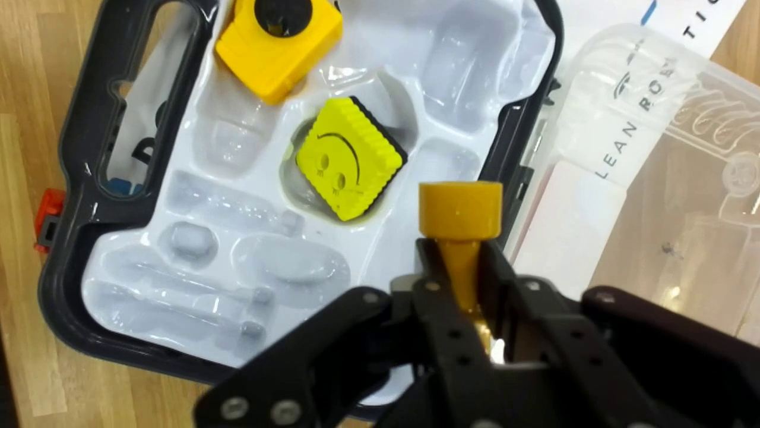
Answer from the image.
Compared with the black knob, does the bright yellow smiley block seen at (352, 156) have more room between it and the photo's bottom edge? no
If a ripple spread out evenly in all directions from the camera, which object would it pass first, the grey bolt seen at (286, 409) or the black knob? the grey bolt
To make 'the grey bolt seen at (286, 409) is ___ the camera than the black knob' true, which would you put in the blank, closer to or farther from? closer to
